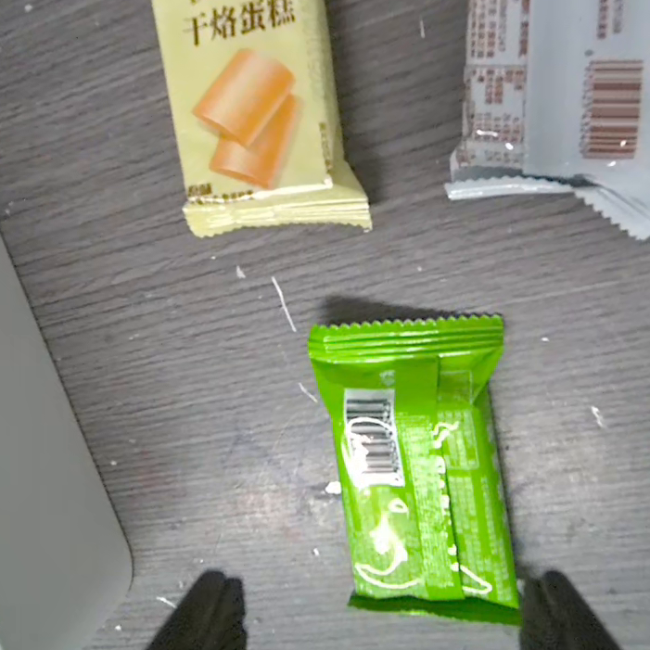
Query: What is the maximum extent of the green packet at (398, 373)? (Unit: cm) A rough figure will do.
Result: 8
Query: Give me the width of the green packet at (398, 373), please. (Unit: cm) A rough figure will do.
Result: 4
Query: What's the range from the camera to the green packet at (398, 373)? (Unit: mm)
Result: 173
